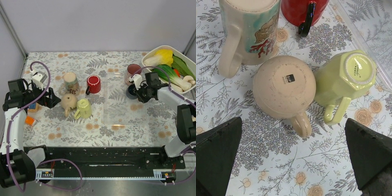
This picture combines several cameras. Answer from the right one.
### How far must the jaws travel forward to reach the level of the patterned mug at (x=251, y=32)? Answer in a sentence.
Looking down the gripper's axis, the fingertips are behind the patterned mug at (x=251, y=32) by 135 mm.

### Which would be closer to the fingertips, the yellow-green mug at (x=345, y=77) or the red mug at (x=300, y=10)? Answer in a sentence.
Of the yellow-green mug at (x=345, y=77) and the red mug at (x=300, y=10), the fingers are closer to the yellow-green mug.

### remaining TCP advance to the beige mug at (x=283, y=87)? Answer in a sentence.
The forward distance from the fingertips along the gripper's pointing direction to the beige mug at (x=283, y=87) is 88 mm.

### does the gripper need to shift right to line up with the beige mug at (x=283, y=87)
no

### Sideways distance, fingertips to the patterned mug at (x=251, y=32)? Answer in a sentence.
Relative to the jaws, the side-to-side position of the patterned mug at (x=251, y=32) is 55 mm to the left.

